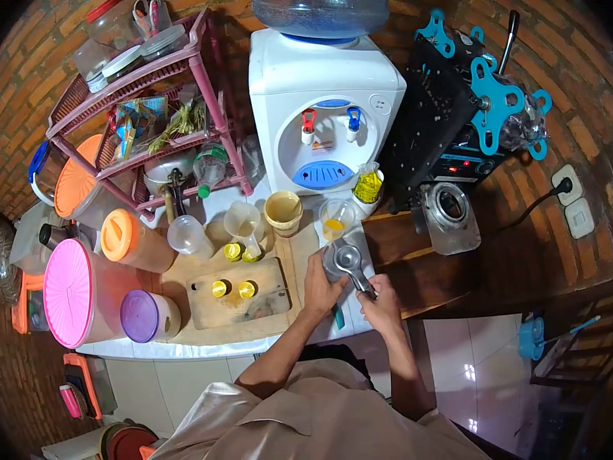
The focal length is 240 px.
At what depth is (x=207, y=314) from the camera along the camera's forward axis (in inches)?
22.65

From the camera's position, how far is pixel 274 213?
1.926 ft

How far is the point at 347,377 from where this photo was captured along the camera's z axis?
0.429 metres

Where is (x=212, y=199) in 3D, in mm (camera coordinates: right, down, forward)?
(-304, -101, 715)

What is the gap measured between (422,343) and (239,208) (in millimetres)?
1371

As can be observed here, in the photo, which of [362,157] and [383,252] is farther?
[383,252]

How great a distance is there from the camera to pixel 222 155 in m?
0.602

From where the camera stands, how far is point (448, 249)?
1.682 ft

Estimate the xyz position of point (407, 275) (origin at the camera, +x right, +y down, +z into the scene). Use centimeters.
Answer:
(29.6, 13.1, 63.6)

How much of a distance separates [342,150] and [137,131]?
557 millimetres

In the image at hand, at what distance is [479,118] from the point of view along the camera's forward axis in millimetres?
303

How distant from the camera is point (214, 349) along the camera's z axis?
55.8 centimetres

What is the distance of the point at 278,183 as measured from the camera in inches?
24.58

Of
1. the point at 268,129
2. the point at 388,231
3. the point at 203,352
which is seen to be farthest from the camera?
the point at 388,231

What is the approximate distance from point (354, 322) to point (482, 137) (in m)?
0.545

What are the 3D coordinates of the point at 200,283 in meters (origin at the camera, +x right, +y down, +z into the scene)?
(-0.303, 0.152, 0.609)

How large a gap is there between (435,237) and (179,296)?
0.715m

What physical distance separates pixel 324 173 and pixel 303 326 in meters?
0.407

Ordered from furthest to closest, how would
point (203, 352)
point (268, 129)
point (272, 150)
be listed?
point (203, 352) > point (272, 150) > point (268, 129)

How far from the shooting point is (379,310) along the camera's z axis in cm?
39.9

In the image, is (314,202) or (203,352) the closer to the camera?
(203,352)

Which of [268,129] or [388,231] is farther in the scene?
[388,231]

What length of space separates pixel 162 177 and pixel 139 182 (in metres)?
0.148
